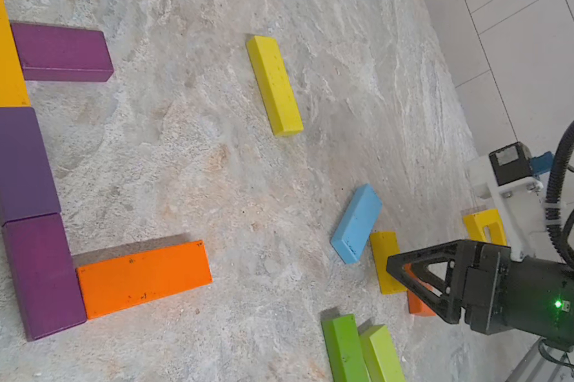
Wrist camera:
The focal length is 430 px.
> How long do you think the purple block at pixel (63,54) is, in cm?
5.4 cm
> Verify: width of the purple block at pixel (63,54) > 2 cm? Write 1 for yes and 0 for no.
1
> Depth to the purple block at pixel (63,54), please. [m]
0.266 m
